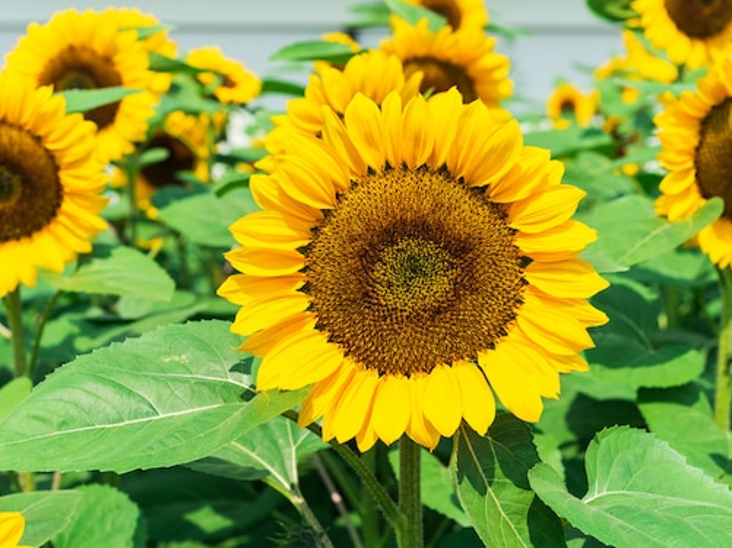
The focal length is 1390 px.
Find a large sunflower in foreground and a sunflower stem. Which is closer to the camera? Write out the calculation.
Large sunflower in foreground: at (412, 272), depth ≈ 66.1 cm
Sunflower stem: at (725, 348), depth ≈ 90.4 cm
Compare the depths: 66.1 < 90.4
Closer: large sunflower in foreground
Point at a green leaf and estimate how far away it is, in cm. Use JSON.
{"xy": [136, 406], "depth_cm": 63.7}
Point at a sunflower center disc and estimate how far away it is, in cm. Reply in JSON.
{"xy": [414, 271], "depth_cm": 66.1}
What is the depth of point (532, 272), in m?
0.648
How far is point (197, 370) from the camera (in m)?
0.669
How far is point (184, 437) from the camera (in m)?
0.620
